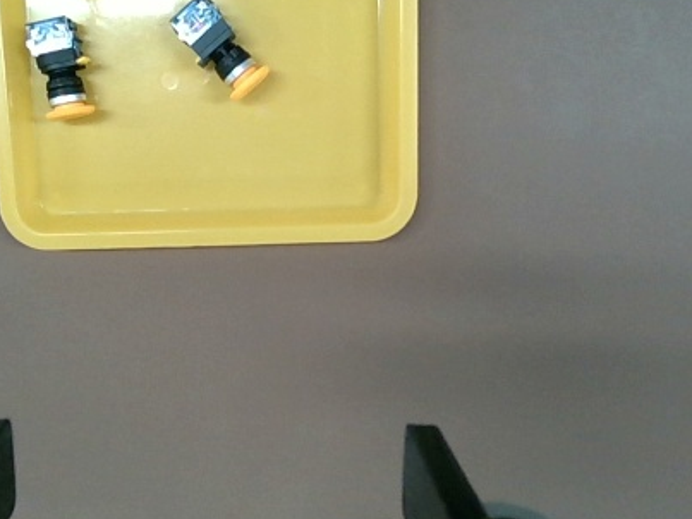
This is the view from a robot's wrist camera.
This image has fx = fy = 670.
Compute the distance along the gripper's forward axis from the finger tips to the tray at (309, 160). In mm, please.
The along-axis distance from the fingertips to the tray at (309, 160) works out to 395 mm.
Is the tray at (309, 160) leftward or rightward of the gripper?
To line up with the tray at (309, 160), the gripper must shift right.
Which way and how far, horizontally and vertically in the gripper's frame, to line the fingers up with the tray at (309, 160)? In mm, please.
The in-plane displacement from the gripper axis to the tray at (309, 160) amounts to 57 mm to the right and 44 mm up.
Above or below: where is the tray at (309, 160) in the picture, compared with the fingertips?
The tray at (309, 160) appears above the fingertips in the picture.
